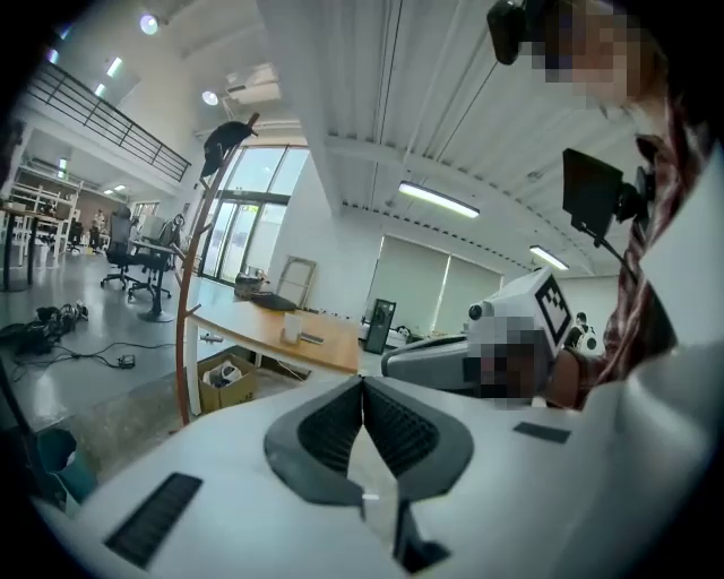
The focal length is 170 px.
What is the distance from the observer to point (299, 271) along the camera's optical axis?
145.07 inches

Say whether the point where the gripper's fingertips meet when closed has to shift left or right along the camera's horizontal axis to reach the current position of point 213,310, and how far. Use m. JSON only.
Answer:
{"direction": "left", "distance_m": 0.918}

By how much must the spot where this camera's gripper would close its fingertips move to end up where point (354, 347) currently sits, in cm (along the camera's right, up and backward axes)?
(-4.1, -29.6, -91.3)

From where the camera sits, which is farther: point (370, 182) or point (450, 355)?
point (370, 182)

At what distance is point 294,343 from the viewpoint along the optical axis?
800 millimetres

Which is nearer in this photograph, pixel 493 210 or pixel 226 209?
pixel 493 210

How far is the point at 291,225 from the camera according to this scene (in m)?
3.75

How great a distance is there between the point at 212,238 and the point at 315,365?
562.1cm

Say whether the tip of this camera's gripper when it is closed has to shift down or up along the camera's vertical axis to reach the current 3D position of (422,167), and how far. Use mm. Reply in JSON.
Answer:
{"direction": "up", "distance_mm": 1615}

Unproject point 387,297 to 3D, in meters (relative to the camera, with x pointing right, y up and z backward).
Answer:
(0.632, -0.150, -3.878)

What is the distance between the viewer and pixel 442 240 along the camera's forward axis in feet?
12.21

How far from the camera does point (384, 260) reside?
12.723 feet

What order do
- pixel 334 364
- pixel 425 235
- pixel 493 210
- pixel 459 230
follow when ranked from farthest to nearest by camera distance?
1. pixel 425 235
2. pixel 459 230
3. pixel 493 210
4. pixel 334 364

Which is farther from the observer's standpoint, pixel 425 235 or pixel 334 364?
pixel 425 235

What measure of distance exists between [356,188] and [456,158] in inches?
72.67

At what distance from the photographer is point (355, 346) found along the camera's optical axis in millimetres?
1056

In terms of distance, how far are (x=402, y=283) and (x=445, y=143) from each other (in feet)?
9.36

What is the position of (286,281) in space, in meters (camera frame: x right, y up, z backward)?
(-1.657, 0.238, -3.678)

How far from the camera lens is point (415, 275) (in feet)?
12.63

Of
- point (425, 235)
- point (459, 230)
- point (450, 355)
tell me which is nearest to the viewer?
point (450, 355)

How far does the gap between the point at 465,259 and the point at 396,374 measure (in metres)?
4.51

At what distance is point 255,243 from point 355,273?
9.188 ft

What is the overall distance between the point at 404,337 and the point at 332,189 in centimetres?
334.8

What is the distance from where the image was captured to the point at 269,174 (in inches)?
153.67

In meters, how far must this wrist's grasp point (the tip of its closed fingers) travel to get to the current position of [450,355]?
0.06

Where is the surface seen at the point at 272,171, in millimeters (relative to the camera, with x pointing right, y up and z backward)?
(-2474, 3397, -3901)

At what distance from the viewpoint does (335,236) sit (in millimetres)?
3764
